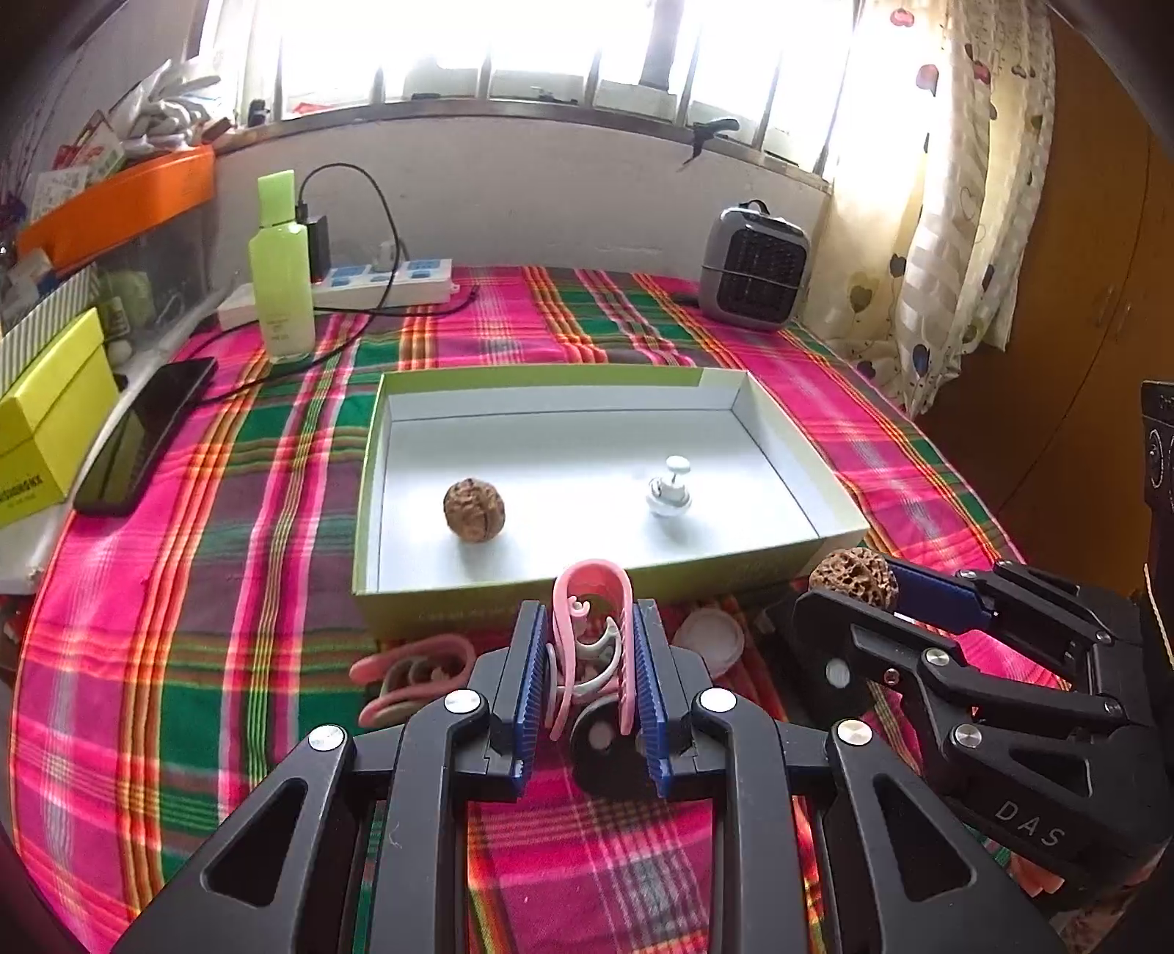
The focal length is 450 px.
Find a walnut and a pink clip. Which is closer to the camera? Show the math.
Walnut: pixel (475, 511), depth ≈ 18.9 cm
Pink clip: pixel (601, 577), depth ≈ 12.3 cm
Depths: 12.3 < 18.9
Answer: pink clip
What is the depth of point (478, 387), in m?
0.254
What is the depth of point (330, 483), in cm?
21.5
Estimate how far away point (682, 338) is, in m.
0.408
